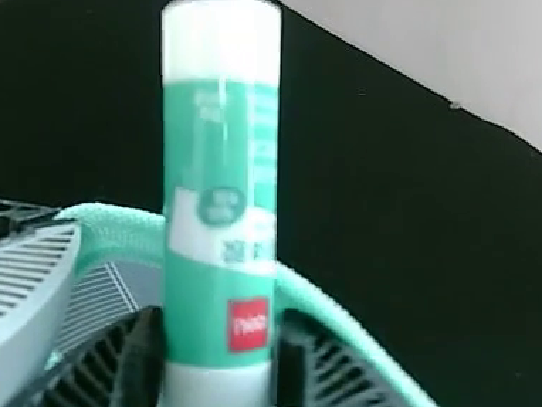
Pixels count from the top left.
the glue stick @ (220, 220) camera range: 110mm
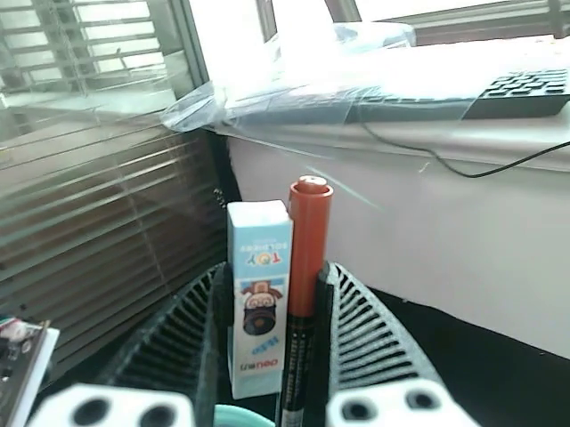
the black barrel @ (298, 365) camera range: 141mm
